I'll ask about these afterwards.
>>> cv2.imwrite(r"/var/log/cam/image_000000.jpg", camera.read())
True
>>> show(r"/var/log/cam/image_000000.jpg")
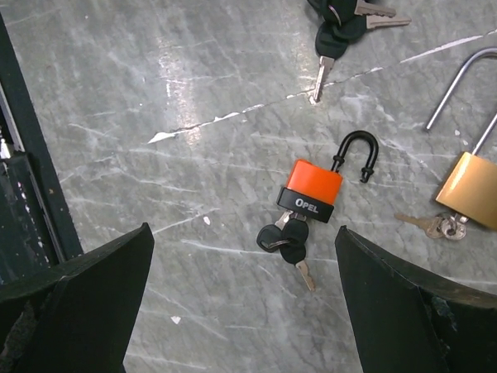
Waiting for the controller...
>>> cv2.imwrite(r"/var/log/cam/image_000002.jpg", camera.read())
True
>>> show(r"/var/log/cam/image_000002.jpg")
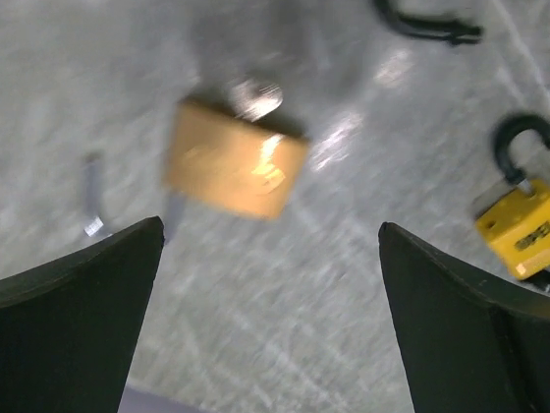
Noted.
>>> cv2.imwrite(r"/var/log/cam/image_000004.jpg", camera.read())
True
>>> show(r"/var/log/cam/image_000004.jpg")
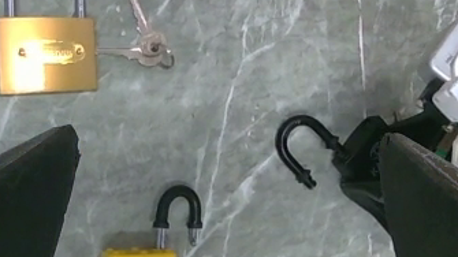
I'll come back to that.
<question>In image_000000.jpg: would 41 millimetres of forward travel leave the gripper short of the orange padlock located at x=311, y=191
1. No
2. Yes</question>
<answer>2</answer>
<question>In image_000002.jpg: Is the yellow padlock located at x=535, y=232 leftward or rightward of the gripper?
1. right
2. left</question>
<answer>1</answer>
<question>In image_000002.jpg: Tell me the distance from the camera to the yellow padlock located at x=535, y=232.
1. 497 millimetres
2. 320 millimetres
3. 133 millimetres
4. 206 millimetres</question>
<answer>4</answer>
